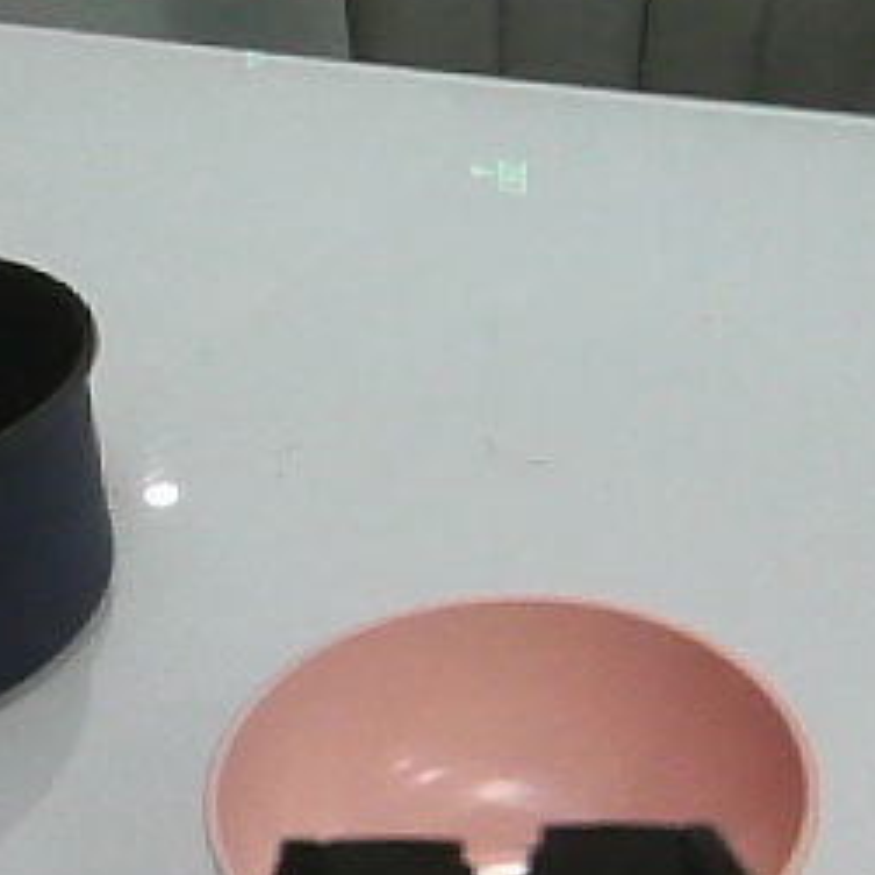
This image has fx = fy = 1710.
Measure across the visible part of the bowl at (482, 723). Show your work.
Actual size ≈ 13.2 cm
Edges: (206, 818), (794, 723)
Size in pixels = √((794 − 206)² + (818 − 723)²) = 596 px
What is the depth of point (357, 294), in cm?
73.6
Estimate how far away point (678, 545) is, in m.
0.560
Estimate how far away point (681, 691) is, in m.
0.419
